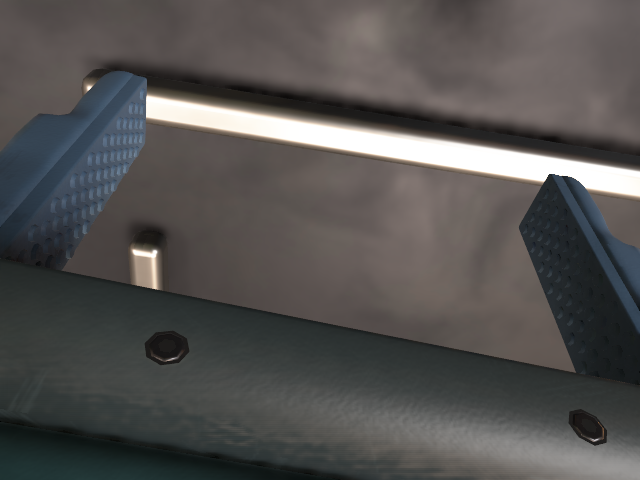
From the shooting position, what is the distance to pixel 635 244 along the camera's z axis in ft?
0.80

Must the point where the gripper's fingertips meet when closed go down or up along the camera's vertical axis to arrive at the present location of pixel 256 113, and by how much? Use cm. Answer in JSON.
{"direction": "up", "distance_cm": 2.3}

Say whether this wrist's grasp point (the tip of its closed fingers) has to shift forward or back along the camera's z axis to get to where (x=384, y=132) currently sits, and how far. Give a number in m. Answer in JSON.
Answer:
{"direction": "forward", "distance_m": 0.049}

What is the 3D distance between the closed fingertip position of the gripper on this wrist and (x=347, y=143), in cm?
5.3

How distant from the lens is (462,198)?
232mm

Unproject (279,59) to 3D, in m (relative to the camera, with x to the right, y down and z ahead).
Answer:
(-0.015, -0.067, 0.199)

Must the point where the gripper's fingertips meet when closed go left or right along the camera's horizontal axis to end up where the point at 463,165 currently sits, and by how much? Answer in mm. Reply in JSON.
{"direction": "right", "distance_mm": 47}

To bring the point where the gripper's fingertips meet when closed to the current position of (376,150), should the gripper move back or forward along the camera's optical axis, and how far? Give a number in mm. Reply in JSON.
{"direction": "forward", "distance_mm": 53}

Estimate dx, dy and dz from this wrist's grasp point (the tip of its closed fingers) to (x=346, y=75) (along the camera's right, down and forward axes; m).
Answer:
(0.002, -0.038, 0.051)

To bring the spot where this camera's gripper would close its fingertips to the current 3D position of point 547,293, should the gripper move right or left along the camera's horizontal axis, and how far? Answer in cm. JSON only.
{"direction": "right", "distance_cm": 5.0}

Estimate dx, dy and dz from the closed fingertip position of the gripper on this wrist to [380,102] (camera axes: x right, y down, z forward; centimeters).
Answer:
(1.6, -3.0, 5.7)

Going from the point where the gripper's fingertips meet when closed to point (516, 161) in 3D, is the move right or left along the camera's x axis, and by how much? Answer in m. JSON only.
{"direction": "right", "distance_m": 0.067}

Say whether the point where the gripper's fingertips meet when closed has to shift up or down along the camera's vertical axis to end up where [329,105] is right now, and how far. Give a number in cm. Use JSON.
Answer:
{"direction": "up", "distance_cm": 2.9}

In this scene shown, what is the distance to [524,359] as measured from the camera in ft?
0.96

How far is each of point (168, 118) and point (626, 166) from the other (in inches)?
6.83

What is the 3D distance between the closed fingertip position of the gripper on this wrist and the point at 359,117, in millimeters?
55

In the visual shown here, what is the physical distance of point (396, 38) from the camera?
19.2 centimetres

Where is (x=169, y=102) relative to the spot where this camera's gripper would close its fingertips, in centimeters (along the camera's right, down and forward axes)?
(-6.2, -2.7, 4.5)
